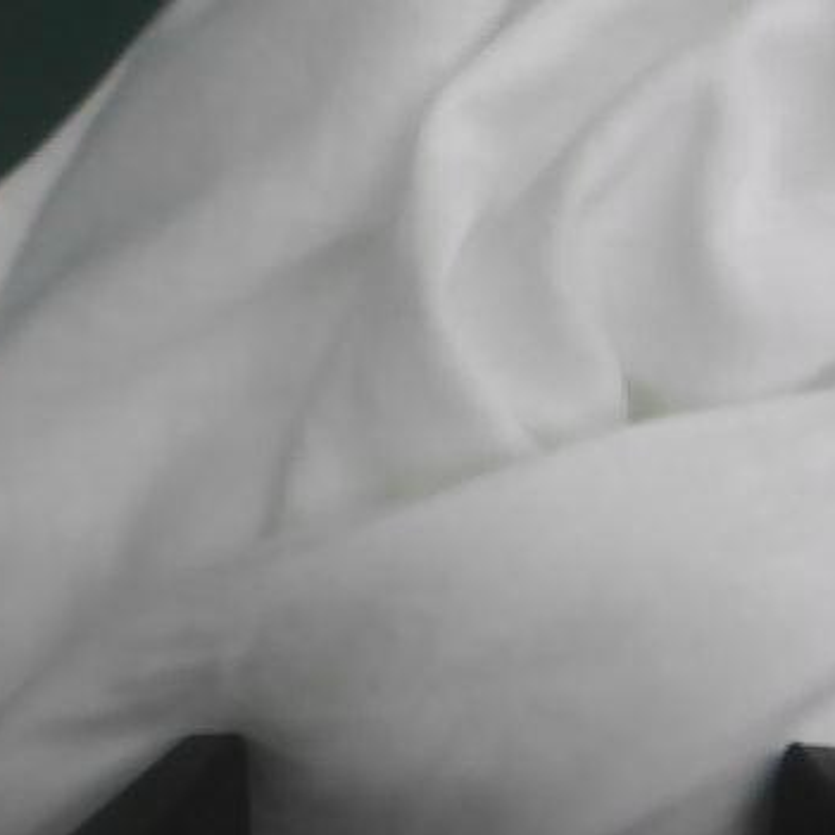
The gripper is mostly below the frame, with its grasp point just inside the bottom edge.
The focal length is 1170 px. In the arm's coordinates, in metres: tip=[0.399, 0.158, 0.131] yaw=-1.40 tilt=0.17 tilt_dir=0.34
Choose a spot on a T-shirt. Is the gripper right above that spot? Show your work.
T-shirt: at (572, 358)
Going straight down, the gripper lands at: (509, 824)
Offset right in the picture ≈ 0.005 m
Offset up in the picture ≈ 0.048 m
Picture right, in the arm's axes = (cos(yaw), sin(yaw)) = (cos(-1.40), sin(-1.40)) = (0.170, -0.985)
Picture up, in the arm's axes = (-sin(yaw), cos(yaw)) = (0.985, 0.170)
Move = offset right × picture right + offset up × picture up = 0.005 × (0.170, -0.985) + 0.048 × (0.985, 0.170) = (0.048, 0.003) m
Target = tip + move = (0.399, 0.158) + (0.048, 0.003) = (0.447, 0.161) m
Length of the move = √(0.048² + 0.003²) = 0.048 m
Lined up (within 0.02 m)? 0.048 ≥ 0.02, so no
